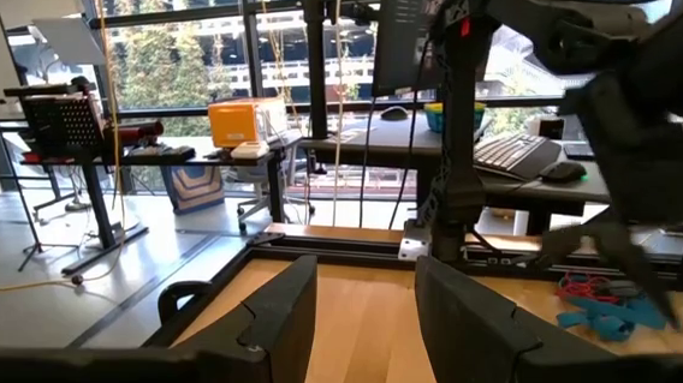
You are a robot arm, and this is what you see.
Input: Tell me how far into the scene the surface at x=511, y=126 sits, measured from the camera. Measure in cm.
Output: That's 315.2 cm.
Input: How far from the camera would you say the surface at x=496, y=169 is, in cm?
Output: Its depth is about 96.0 cm.
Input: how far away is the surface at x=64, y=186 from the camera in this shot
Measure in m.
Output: The surface at x=64, y=186 sits about 3.529 m away.
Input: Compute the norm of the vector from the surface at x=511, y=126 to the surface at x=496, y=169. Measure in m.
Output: It's about 2.448 m.
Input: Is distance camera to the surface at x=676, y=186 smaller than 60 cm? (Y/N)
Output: Y.
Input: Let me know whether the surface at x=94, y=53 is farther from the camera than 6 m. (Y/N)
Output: N.
